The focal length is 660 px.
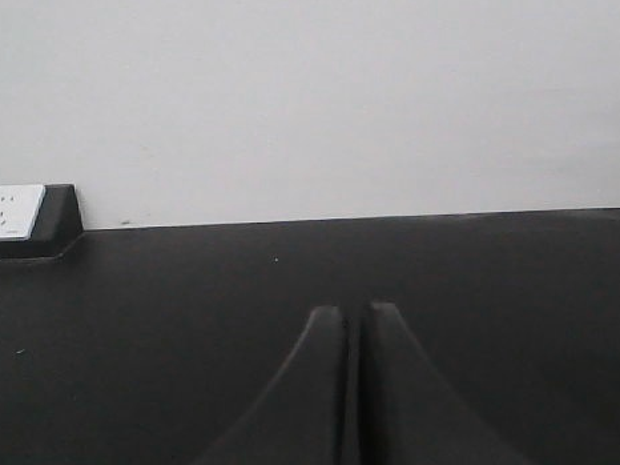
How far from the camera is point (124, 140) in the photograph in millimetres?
895

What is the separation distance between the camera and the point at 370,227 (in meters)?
0.89

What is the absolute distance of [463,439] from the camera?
0.08 m

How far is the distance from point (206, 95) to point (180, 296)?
0.926 feet

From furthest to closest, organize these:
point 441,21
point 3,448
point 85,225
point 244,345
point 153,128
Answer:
point 85,225, point 153,128, point 441,21, point 244,345, point 3,448

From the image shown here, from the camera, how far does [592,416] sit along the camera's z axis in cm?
50.6

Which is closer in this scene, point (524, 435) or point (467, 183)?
point (524, 435)

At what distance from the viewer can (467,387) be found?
55.0 cm

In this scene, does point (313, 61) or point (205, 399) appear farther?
point (313, 61)

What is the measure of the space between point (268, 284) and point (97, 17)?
0.40 m

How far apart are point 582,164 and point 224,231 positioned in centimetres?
50.7

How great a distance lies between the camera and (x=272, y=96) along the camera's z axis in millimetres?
861

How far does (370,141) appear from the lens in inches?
34.70

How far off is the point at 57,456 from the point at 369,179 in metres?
0.53

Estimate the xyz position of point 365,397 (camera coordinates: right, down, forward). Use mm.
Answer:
(8, 24, 97)

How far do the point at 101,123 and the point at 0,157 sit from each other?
0.486 feet

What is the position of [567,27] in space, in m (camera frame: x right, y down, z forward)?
(0.331, -0.263, 0.807)

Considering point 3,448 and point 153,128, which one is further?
point 153,128

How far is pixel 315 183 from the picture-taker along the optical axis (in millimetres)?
910

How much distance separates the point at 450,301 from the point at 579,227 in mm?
276

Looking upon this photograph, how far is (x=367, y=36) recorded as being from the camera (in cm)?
82.2

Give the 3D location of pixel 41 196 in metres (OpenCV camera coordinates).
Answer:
(-0.354, -0.049, 0.895)

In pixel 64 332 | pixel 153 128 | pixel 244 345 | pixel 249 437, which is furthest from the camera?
pixel 153 128
